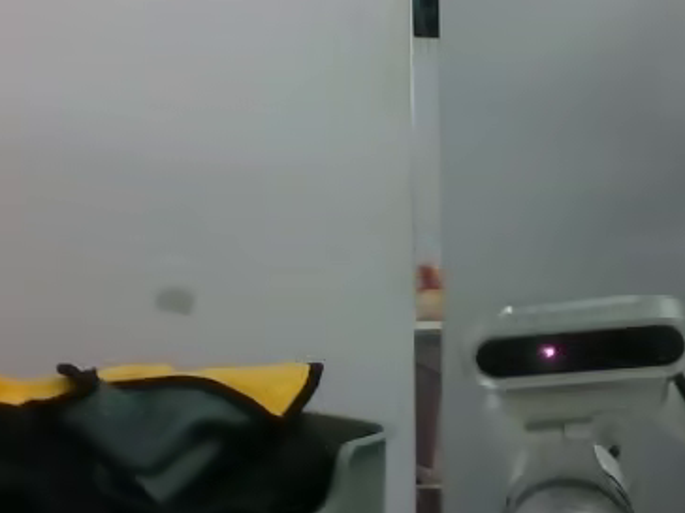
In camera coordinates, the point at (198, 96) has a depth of 36.2 in.
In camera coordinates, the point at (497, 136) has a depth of 59.9 in.
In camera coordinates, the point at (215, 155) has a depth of 36.4 in.
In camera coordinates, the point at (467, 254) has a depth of 60.3 in.
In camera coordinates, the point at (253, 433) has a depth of 28.6 in.
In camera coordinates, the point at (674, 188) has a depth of 60.7 in.
